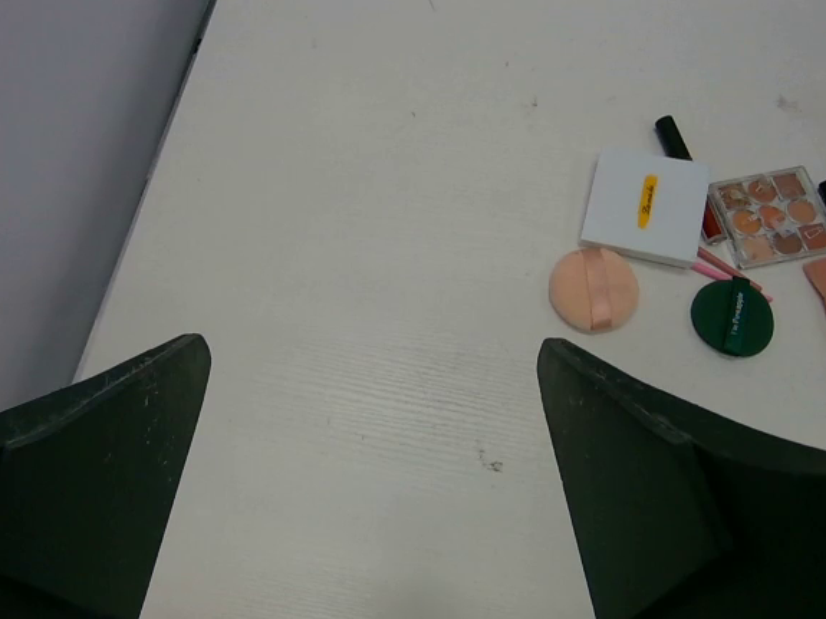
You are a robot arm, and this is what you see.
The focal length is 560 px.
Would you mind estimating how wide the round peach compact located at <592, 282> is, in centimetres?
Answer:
5.9 cm wide.
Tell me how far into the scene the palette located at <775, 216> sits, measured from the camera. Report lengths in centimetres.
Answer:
It's 38.8 cm away.
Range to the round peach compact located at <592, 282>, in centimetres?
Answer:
37.1 cm from the camera.
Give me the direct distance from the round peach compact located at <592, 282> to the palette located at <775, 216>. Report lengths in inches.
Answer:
Best guess: 5.7 in.
